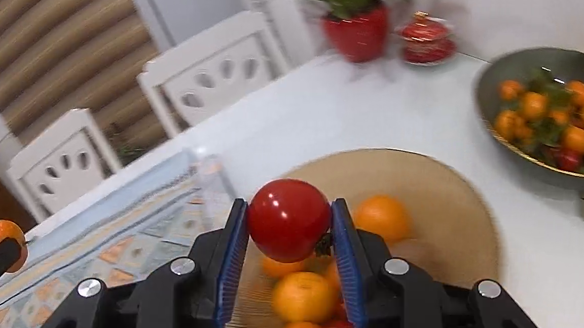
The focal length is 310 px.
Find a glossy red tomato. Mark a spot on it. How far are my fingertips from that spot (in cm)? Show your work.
Where the fingertips would meet: pixel (290, 217), depth ~ 12.9 cm
Glossy red tomato: pixel (288, 218), depth ~ 10.8 cm
Ahead = object depth - fingertip depth = 10.8 - 12.9 = -2.1 cm
Right of the fingertips ~ -0.1 cm
Down from the fingertips ~ -0.5 cm
Distance = sqrt(ahead**2 + right**2 + down**2) = sqrt((-2.1)**2 + (-0.1)**2 + (-0.5)**2) = 2.2 cm
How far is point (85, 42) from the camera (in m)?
1.539
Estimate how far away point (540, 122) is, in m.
0.281
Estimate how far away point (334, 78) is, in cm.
65.8
